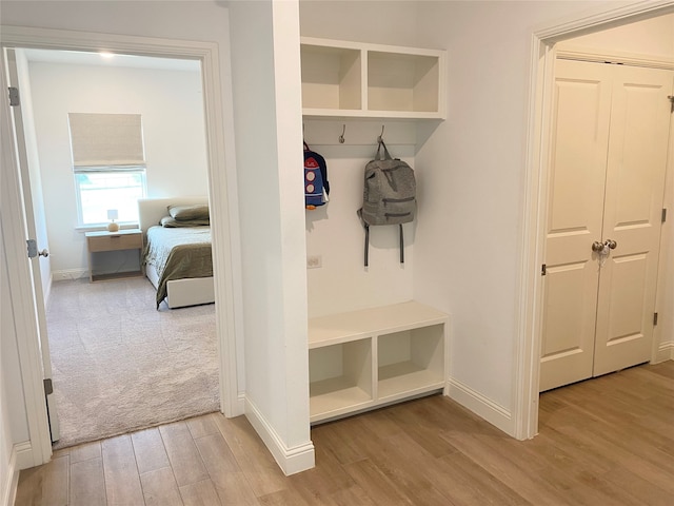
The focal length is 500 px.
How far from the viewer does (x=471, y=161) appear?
2711mm

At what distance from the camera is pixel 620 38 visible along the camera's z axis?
9.82ft

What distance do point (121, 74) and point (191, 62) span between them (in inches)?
37.3

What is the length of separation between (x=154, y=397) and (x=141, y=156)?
14.7 ft

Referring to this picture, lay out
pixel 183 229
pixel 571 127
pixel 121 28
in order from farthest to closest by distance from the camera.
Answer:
1. pixel 183 229
2. pixel 571 127
3. pixel 121 28

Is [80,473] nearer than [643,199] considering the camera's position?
Yes

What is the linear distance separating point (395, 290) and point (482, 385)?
789mm

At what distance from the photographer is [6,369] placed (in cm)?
233

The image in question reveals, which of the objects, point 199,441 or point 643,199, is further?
point 643,199

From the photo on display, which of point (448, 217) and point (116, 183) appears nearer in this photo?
point (448, 217)

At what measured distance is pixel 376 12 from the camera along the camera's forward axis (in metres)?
2.87

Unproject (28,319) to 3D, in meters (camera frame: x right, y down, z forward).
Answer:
(-1.43, 0.31, 2.35)

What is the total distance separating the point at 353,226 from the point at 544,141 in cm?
117

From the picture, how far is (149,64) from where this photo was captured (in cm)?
643

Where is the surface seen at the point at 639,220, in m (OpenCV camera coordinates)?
(1.97, -0.21, 3.29)

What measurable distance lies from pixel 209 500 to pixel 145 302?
11.7ft

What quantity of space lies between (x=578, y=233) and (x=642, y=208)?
2.07 ft

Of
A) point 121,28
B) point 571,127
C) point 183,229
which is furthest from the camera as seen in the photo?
point 183,229

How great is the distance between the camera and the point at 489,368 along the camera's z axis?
2742 mm

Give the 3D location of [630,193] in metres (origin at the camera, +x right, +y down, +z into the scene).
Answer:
(1.86, -0.38, 3.19)

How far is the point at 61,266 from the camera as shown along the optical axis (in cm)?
643

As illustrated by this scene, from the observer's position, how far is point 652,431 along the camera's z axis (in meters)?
2.63

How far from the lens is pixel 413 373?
124 inches
